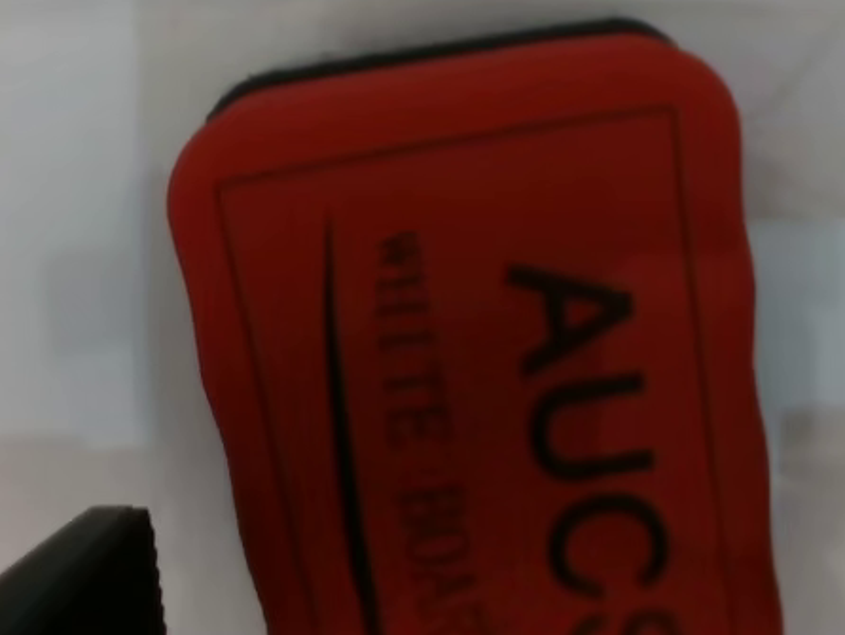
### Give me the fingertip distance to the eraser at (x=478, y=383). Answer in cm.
around 2.4 cm

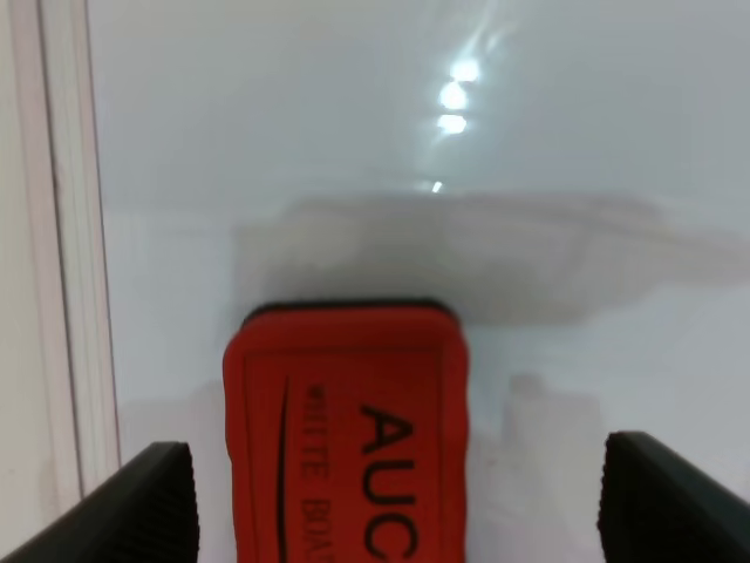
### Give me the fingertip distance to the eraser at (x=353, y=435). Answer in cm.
around 3.4 cm

